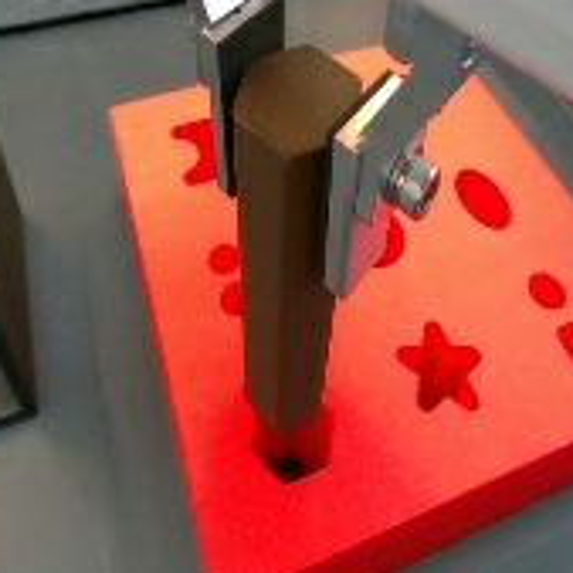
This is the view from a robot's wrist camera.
direct distance pixel (106, 517)–pixel (445, 194) (metres)	0.212
the rod z-depth (metres)	0.138
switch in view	No.
pixel (327, 161) depth (metres)	0.123
spatial distance the red block located at (523, 398) to pixel (45, 354) (metres)	0.238
